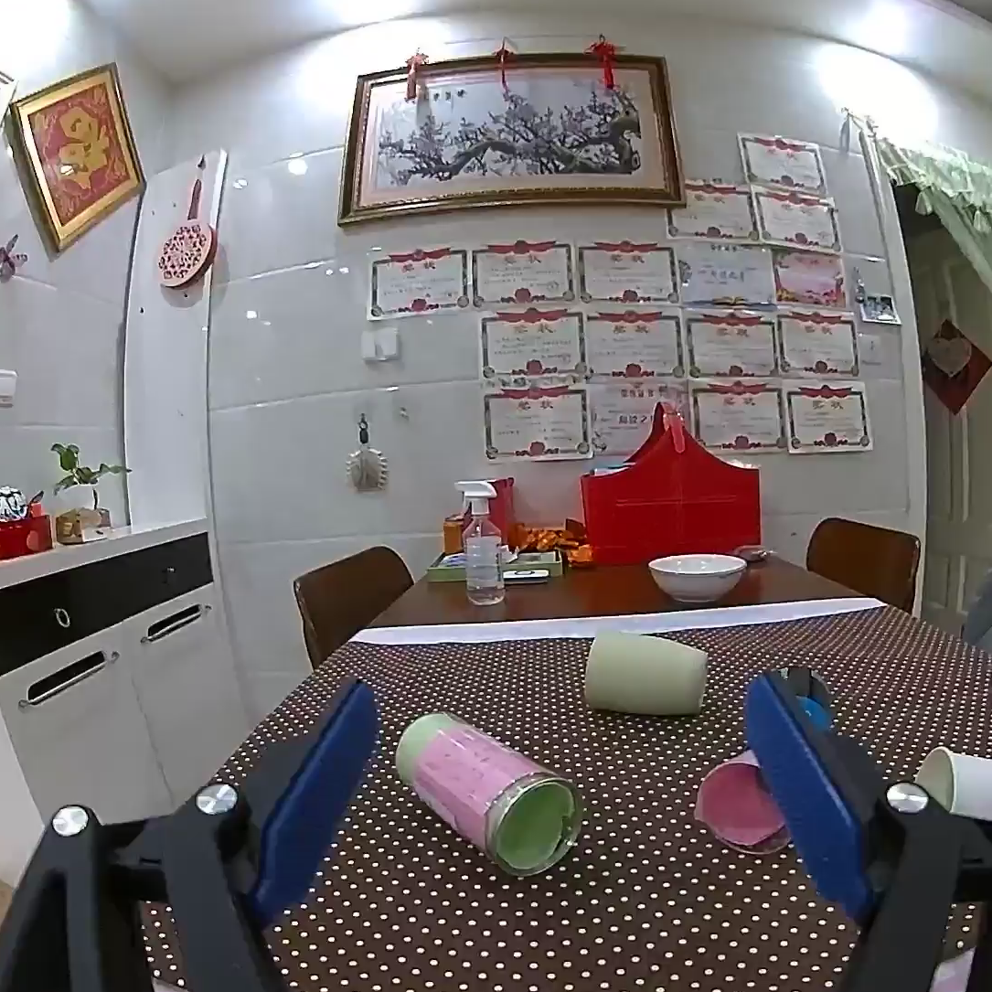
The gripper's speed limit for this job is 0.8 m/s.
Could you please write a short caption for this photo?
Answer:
A gripper reaches over a dining table with cups lying on their sides, in a room with certificates on the wall.
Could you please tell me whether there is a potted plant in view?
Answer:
Yes, there is a small green plant on the left.
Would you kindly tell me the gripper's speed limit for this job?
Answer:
The gripper's speed limit for this job is 0.8 m/s.
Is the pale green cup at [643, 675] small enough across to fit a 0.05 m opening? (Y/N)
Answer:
N
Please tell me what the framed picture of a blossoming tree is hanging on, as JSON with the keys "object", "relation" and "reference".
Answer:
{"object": "framed picture of a blossoming tree", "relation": "on", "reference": "tiled wall"}
